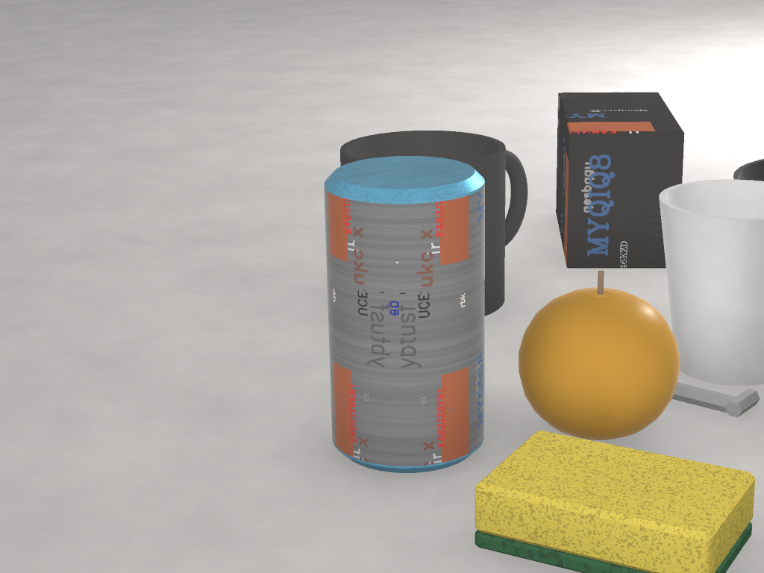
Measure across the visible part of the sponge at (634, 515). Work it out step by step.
True size: about 10.2 cm
Opposite edges: (476, 484), (748, 538)
Apparent size = sqrt((748 - 476)^2 + (538 - 484)^2) = 277 px
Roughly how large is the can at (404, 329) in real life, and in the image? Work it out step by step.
True size: about 13.3 cm
Opposite edges: (404, 156), (404, 472)
Apparent size = 472 - 156 = 316 px
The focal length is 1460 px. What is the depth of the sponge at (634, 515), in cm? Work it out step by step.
Depth = focal length * true size / apparent size = 1460 * 10.2 / 277 = 53.8 cm
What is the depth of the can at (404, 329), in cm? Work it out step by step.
Depth = focal length * true size / apparent size = 1460 * 13.3 / 316 = 61.4 cm
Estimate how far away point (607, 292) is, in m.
0.628
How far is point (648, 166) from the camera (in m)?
0.854
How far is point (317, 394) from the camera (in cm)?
69.4
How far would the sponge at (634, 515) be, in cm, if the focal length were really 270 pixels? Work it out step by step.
Depth = focal length * true size / apparent size = 270 * 10.2 / 277 = 9.9 cm
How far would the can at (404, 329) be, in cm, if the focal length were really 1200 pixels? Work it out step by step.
Depth = focal length * true size / apparent size = 1200 * 13.3 / 316 = 50.5 cm
